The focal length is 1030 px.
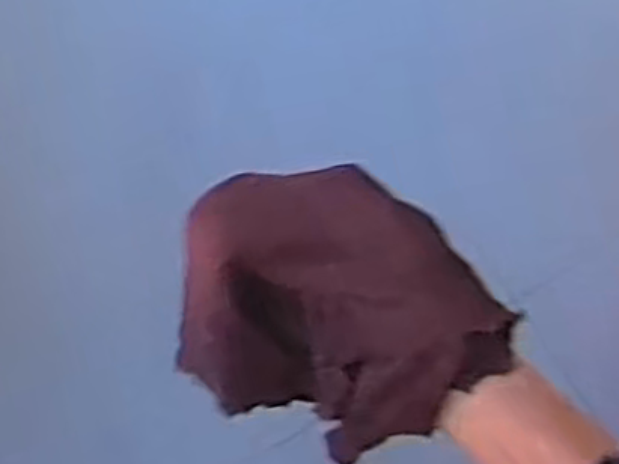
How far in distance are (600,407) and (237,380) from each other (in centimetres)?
116.8

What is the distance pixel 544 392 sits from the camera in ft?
1.711

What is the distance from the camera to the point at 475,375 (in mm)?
516

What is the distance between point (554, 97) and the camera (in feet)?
7.655

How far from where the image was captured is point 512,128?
7.931 ft

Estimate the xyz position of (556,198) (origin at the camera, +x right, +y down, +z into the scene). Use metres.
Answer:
(0.521, -0.084, 2.403)

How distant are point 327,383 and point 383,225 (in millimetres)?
89

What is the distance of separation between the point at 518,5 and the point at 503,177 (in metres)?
0.391

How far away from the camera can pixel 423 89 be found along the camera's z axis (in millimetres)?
2482

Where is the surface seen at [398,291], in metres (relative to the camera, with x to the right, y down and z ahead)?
(0.040, 0.027, 0.519)

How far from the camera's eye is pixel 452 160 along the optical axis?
8.258ft

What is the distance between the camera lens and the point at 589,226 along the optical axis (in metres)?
2.374

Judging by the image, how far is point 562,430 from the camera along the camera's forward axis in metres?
0.516

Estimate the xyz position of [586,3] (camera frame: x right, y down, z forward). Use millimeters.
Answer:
(556, -476, 2232)

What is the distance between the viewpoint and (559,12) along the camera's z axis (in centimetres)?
227.3
